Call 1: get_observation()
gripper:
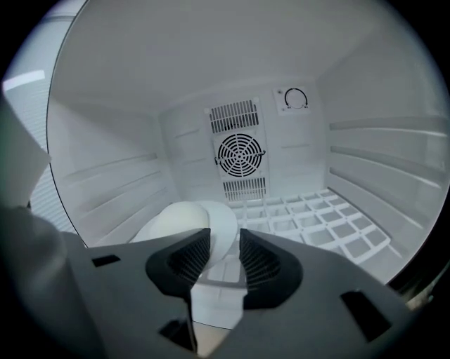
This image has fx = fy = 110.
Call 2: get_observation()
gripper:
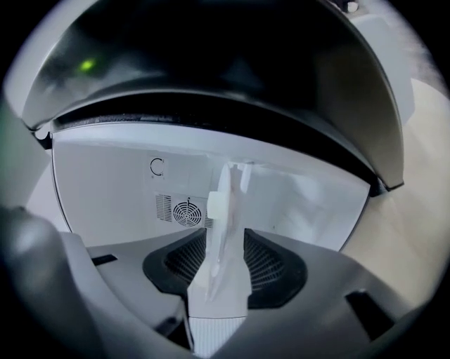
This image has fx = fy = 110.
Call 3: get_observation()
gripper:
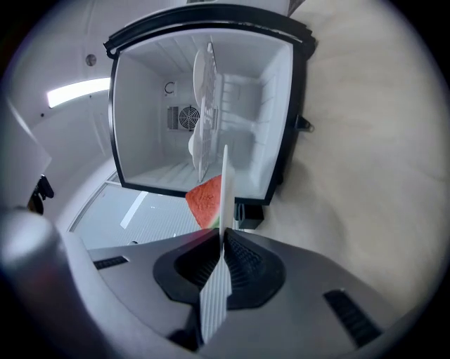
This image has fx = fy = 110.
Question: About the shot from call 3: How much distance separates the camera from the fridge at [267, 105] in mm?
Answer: approx. 252 mm

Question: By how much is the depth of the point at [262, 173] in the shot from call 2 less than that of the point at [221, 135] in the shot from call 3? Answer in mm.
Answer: 125 mm

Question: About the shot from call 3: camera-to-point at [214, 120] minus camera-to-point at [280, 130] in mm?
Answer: approx. 178 mm

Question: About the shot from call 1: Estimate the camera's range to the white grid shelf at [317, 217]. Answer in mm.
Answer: approx. 116 mm

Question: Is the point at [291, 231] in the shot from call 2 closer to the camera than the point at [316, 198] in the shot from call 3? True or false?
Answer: false

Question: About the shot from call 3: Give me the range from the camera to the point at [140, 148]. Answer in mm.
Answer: approx. 299 mm

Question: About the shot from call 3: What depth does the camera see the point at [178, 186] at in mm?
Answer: approx. 269 mm

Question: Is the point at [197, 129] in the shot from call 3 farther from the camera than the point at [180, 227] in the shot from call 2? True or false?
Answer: false

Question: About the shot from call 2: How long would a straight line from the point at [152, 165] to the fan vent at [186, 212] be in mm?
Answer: approx. 155 mm

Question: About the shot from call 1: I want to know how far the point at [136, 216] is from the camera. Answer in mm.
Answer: approx. 148 mm

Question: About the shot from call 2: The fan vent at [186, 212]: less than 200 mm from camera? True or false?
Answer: false

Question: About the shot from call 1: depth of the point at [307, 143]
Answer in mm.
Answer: approx. 169 mm

